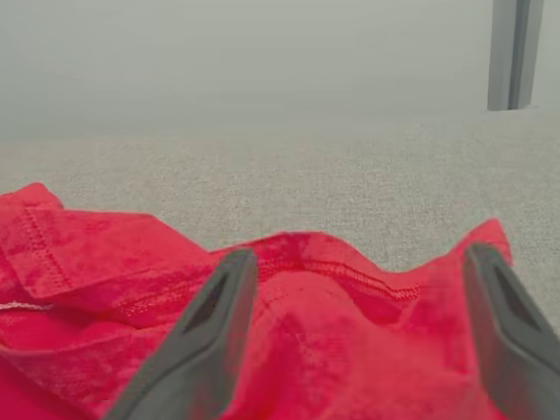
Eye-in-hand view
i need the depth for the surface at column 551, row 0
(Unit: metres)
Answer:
Looks like 0.645m.
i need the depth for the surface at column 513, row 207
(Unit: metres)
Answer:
Looks like 0.300m.
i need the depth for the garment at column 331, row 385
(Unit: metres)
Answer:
Looks like 0.156m.
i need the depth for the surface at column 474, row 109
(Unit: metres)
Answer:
Looks like 0.739m.
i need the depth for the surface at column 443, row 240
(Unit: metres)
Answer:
Looks like 0.279m.
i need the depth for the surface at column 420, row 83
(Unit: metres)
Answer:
Looks like 0.734m.
